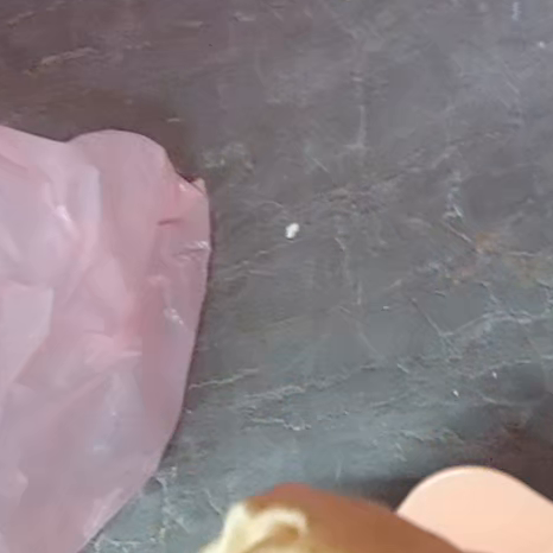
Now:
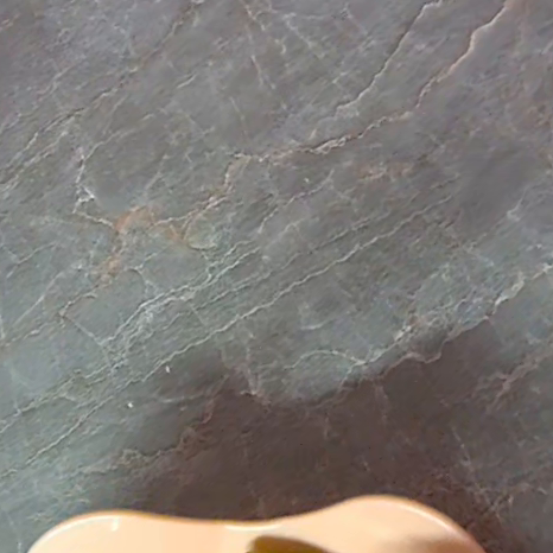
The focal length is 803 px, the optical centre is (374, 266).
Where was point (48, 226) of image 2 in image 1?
[416, 226]
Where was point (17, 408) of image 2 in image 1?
[359, 364]
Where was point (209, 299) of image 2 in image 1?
[544, 329]
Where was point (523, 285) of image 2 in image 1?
out of view
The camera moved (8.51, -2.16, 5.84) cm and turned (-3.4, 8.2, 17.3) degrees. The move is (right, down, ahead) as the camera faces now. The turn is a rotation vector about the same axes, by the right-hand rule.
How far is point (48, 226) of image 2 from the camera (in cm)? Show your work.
Match in image 1: (416, 226)
Lens distortion: small
Corrected for the turn = (416, 226) rotated by (3.4, -8.2, -17.3) degrees = (281, 185)
Parallax in x = 281 - 48 = 233 px
Pixels from centre = 281 - 374 = -93 px
Depth = (focal length * move right - pixels from centre * move ahead) / parallax = (803 * 8.51 - (-93) * 5.84) / 233 = (6833.53 - (-543.12)) / 233 = 7376.65 / 233 = 31.7 cm
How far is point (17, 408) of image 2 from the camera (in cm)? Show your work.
Match in image 1: (359, 364)
Lens distortion: small, but non-square pixels can throw off triangulation
Depth by eye ~ 29.9 cm
